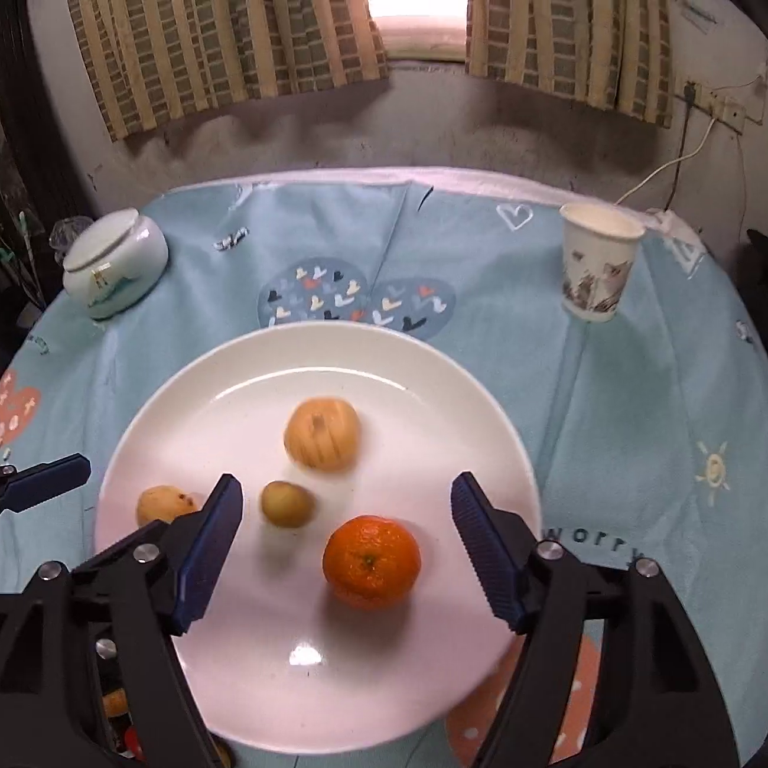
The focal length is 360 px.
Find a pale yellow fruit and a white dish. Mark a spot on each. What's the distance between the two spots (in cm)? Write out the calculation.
Pale yellow fruit: at (286, 505), depth ~ 17.7 cm
White dish: at (293, 670), depth ~ 14.3 cm
Gap in the image plane ~ 8.6 cm
Depth gap = 17.7 - 14.3 = 3.4 cm
Distance = sqrt(gap in the image plane**2 + depth gap**2) = sqrt(8.6**2 + 3.4**2) = 9.2 cm
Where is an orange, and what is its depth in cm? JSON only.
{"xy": [371, 561], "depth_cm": 14.1}
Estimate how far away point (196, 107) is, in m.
0.722
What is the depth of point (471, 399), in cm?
19.6
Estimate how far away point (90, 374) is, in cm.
29.2
